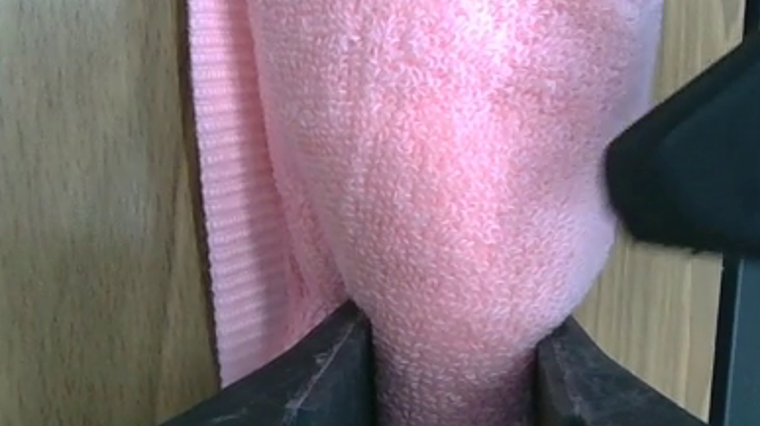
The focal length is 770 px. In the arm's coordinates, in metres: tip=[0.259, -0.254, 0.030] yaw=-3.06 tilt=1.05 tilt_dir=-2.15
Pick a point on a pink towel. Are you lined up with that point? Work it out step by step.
Pink towel: pixel (429, 16)
Where the gripper would land, going straight down: (370, 288)
Offset right in the picture ~ -0.020 m (measured in the arm's xy plane; from this camera angle, the point appears right of the landing spot)
Offset up in the picture ~ 0.052 m
Picture right, in the arm's axes = (cos(yaw), sin(yaw)) = (cos(-3.06), sin(-3.06)) = (-0.997, -0.082)
Picture up, in the arm's axes = (-sin(yaw), cos(yaw)) = (0.082, -0.997)
Move = offset right * picture right + offset up * picture up = -0.020 * (-0.997, -0.082) + 0.052 * (0.082, -0.997) = (0.024, -0.050) m
Goal = tip + move = (0.259, -0.254) + (0.024, -0.050) = (0.283, -0.304) m
Length of the move = sqrt(0.024**2 + (-0.050)**2) = 0.055 m
Lined up (within 0.02 m)? 0.055 >= 0.02, so no
